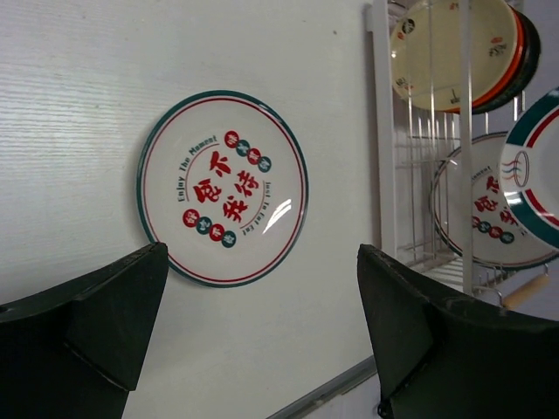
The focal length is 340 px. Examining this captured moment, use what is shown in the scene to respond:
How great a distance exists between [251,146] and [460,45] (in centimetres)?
27.3

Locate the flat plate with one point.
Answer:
(223, 188)

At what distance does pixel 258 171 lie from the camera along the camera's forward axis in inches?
15.35

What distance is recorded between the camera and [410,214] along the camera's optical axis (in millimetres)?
558

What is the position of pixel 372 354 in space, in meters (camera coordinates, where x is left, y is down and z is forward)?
(-0.156, 0.222, 0.534)

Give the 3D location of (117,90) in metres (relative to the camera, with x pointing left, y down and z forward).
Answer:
(0.137, -0.108, 0.299)

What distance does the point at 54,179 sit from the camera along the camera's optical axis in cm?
27.3

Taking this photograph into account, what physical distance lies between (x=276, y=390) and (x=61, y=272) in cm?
28.4

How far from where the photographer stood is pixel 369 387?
52.6cm

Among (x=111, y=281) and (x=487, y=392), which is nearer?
(x=487, y=392)

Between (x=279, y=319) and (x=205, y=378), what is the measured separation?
0.356 ft

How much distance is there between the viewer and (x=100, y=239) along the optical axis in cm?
29.5

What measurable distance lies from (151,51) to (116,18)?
0.121 feet

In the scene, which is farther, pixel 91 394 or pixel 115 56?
pixel 115 56

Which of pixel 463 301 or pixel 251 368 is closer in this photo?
pixel 463 301

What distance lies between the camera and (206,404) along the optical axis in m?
0.363

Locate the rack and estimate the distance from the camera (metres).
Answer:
[384, 131], 0.485 metres

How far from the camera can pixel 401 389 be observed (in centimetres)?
9.7

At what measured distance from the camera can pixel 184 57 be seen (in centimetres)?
33.4
